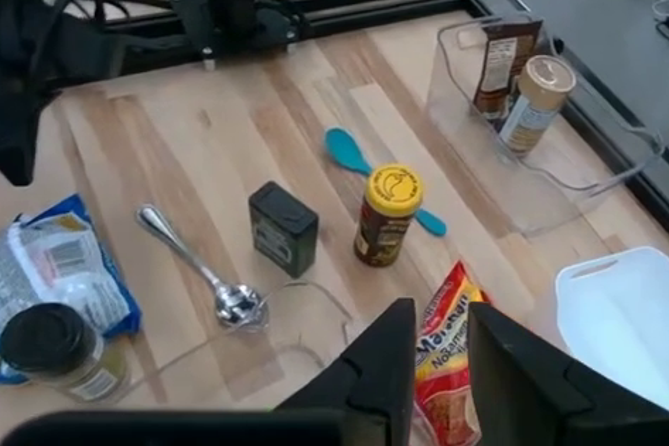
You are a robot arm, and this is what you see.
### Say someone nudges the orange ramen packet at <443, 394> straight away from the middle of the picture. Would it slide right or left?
right

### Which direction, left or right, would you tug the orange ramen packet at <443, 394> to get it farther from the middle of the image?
right

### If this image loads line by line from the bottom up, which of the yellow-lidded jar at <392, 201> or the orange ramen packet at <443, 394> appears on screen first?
the orange ramen packet

